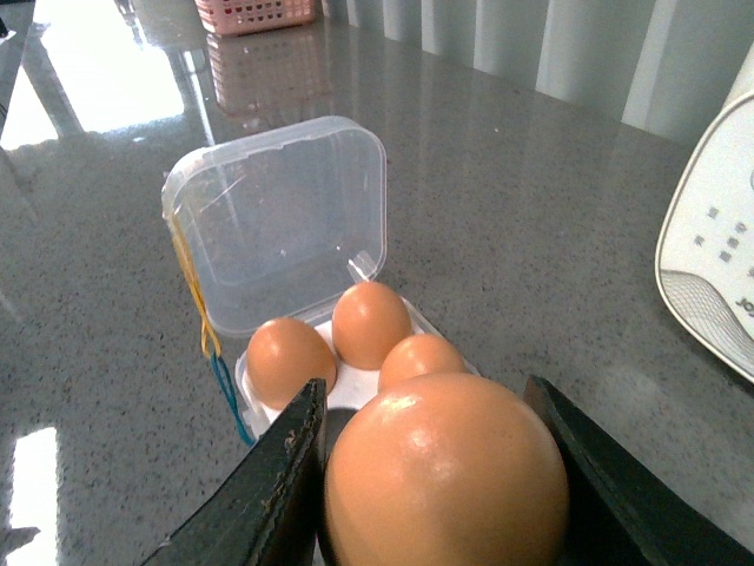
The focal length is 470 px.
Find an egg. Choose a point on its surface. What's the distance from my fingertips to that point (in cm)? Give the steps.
Where the fingertips would meet: at (414, 394), depth ≈ 10.0 cm
Egg: at (445, 472), depth ≈ 6.9 cm
Ahead = object depth − fingertip depth = 6.9 − 10.0 = -3.1 cm
Right of the fingertips ≈ 0.2 cm
Down from the fingertips ≈ 0.4 cm
Total distance = √(ahead² + right² + down²) = √((-3.1)² + 0.2² + 0.4²) = 3.1 cm
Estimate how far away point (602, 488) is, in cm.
6.7
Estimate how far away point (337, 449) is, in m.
0.081
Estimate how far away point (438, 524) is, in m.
0.066
